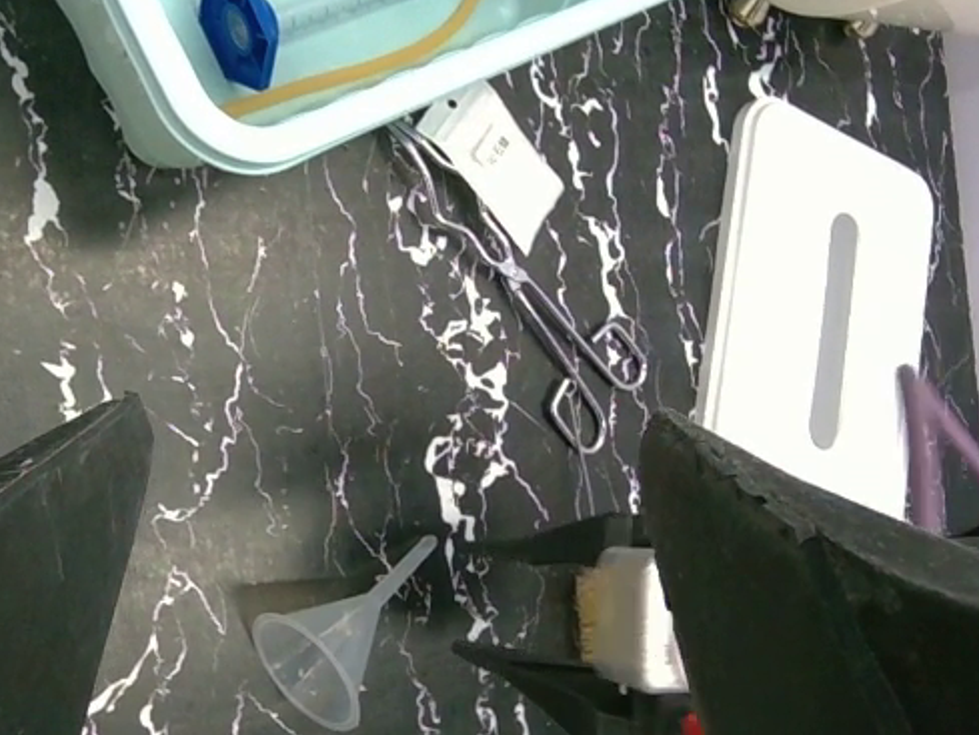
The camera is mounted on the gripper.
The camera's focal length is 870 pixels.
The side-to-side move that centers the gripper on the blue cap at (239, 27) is 0.071 meters left.
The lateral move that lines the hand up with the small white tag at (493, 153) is 0.053 meters right.
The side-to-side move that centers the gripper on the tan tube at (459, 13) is 0.034 meters right.
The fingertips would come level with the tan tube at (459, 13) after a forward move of 0.350 meters.
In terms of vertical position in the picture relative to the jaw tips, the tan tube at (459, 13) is further up.
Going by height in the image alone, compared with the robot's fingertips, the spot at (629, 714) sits lower.
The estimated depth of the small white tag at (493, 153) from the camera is 0.476 meters.
